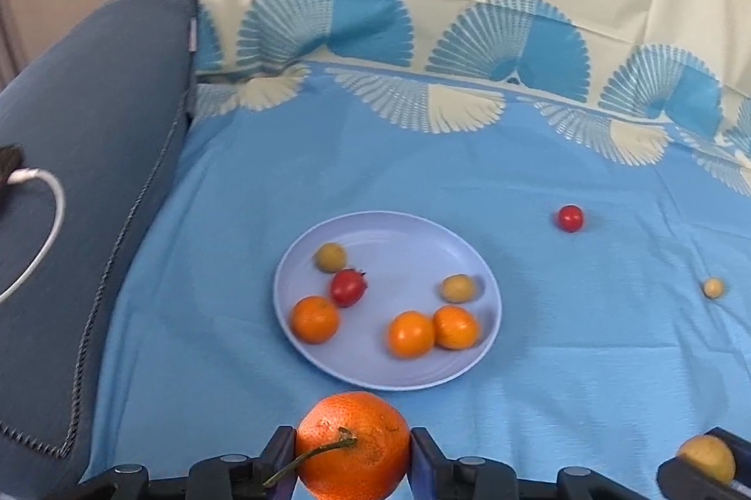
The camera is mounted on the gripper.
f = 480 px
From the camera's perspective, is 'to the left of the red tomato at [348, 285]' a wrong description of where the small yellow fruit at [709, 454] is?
yes

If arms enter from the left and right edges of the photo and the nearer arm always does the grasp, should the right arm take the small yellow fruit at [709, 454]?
yes

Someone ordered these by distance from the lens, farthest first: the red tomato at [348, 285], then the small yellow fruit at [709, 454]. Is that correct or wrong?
correct

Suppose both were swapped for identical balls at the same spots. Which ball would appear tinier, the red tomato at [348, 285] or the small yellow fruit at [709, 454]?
the red tomato

